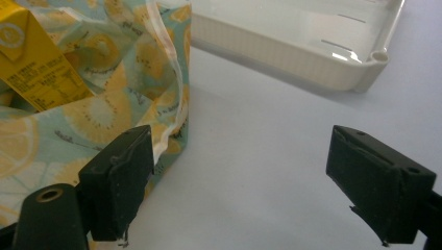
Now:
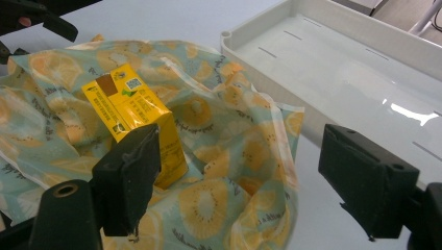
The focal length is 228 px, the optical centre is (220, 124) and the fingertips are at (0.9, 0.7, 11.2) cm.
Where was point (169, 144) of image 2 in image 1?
[51, 60]
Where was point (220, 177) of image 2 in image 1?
[119, 88]
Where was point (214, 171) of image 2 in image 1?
[112, 84]
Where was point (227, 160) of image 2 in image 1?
[123, 70]
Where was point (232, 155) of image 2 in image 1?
[127, 63]
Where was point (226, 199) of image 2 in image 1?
[129, 108]
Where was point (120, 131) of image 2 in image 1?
out of view
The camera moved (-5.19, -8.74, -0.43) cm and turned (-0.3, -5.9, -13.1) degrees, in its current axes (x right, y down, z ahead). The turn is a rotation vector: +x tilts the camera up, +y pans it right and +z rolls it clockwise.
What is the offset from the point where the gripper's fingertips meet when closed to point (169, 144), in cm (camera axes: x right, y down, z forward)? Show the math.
Match in image 1: (51, 60)
Lens distortion: small
Without the rotation = (51, 60) rotated by (0.3, 5.9, 13.1) degrees = (102, 31)
Parallax in y = 31 - 144 = -113 px
Pixels from centre = 31 - 124 = -93 px
Depth = (focal length · move down - pixels from centre · move ahead) / parallax = (228 · (-8.74) - (-93) · (-0.43)) / (-113) = (-1992.72 - 39.99) / (-113) = -2032.71 / (-113) = 18.0 cm
Right of the camera = (x - centre x) · depth / focal length = (169 - 220) · 18.0 / 228 = -4.0 cm
Down from the camera = (y - centre y) · depth / focal length = (144 - 124) · 18.0 / 228 = 1.6 cm
Offset = (right, down, depth) - fingertips = (-4.0, 1.6, 18.0) - (0.9, 0.7, 11.2) = (-4.9, 0.9, 6.8) cm
Would closing now pinch that exact spot? no
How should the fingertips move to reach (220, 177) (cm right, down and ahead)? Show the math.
Match in image 1: (119, 88)
Lens distortion: small
Without the rotation = (119, 88) rotated by (0.3, 5.9, 13.1) degrees = (156, 70)
Parallax in y = 70 - 177 = -107 px
Pixels from centre = 70 - 124 = -54 px
Depth = (focal length · move down - pixels from centre · move ahead) / parallax = (228 · (-8.74) - (-54) · (-0.43)) / (-107) = (-1992.72 - 23.22) / (-107) = -2015.94 / (-107) = 18.8 cm
Right of the camera = (x - centre x) · depth / focal length = (220 - 220) · 18.8 / 228 = 0.0 cm
Down from the camera = (y - centre y) · depth / focal length = (177 - 124) · 18.8 / 228 = 4.4 cm
Offset = (right, down, depth) - fingertips = (0.0, 4.4, 18.8) - (0.9, 0.7, 11.2) = (-0.9, 3.7, 7.6) cm
Would closing now pinch that exact spot? no
